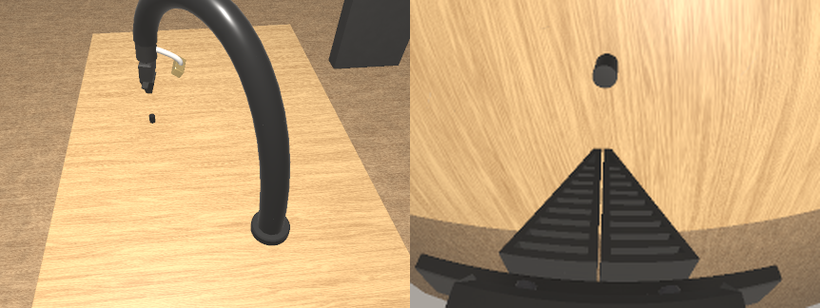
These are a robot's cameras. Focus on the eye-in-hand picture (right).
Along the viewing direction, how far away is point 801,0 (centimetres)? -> I'd estimate 15.4 centimetres.
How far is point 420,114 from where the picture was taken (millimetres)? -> It's about 249 millimetres away.
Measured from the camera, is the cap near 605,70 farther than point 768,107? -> No
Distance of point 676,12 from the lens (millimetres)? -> 173 millimetres from the camera.
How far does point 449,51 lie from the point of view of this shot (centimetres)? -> It's roughly 19.8 centimetres from the lens.
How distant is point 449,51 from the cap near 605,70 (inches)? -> Approximately 5.7 inches.
